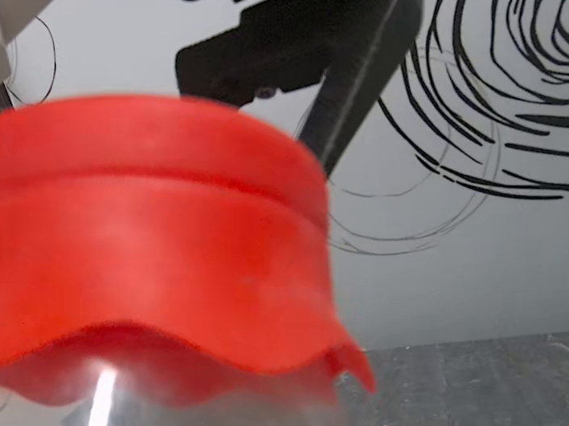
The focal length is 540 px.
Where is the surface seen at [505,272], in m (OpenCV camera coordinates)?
(0.207, 0.062, 0.641)

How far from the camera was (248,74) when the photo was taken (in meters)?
0.172

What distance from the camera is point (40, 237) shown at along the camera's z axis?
0.057m

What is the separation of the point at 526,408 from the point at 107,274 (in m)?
0.491

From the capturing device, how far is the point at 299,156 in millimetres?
77

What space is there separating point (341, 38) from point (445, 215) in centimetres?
51.0

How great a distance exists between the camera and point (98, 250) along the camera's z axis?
0.189 ft

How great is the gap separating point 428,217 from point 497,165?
0.072 metres

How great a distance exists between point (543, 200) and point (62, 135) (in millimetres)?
611

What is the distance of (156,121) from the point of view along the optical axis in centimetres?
6.3

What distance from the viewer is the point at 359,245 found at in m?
0.682

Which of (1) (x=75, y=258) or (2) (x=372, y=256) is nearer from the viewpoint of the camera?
(1) (x=75, y=258)

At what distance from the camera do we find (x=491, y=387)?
0.523 meters

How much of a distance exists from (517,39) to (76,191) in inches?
23.23

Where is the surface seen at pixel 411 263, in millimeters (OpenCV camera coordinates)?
(128, 57, 669)

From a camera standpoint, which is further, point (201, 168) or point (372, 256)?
point (372, 256)

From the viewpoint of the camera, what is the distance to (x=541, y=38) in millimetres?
591

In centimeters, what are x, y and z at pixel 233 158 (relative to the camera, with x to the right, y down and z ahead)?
(-0.6, -0.6, 6.8)

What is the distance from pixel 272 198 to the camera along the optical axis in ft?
0.235

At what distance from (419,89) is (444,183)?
91 mm
